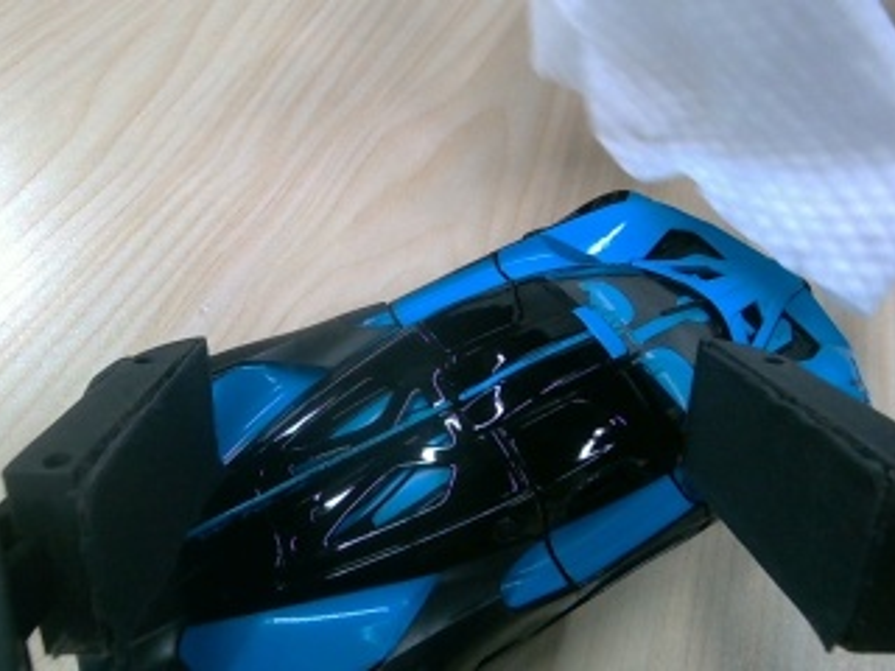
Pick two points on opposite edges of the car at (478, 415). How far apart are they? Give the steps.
Actual size ~ 6.2 cm
Edges: (426, 287), (559, 612)
Apparent size = sqrt((559 - 426)**2 + (612 - 287)**2) = 351 px
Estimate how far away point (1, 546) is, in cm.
5.6
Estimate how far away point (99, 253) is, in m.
0.160
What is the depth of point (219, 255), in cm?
16.0
